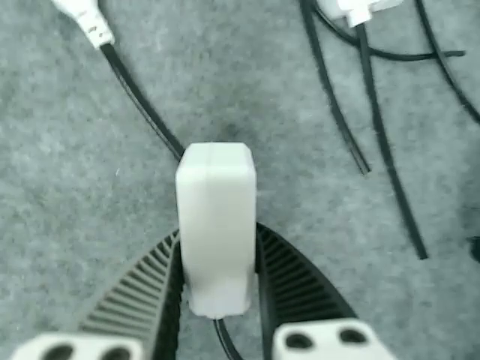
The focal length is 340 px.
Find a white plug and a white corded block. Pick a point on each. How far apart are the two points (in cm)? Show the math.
White plug: pixel (92, 20), depth ≈ 12.6 cm
White corded block: pixel (227, 235), depth ≈ 10.3 cm
Offset across the image ≈ 9.0 cm
Depth offset = 12.6 - 10.3 = 2.3 cm
Total distance = √(offset across the image² + depth offset²) = √(9.0² + 2.3²) = 9.3 cm
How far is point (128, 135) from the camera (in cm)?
13.8
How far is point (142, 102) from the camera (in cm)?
13.4
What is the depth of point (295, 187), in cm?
15.4
